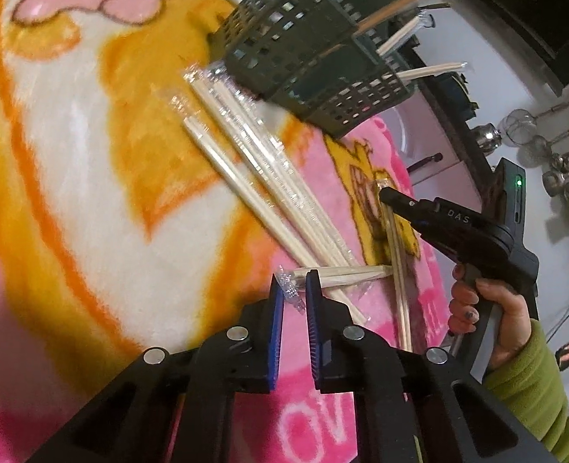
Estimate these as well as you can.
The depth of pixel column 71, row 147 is 4 inches.
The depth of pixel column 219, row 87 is 7 inches.
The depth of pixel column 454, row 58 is 36 inches.
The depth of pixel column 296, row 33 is 6 inches.
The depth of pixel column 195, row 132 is 6 inches.
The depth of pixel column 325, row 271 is 7 inches.
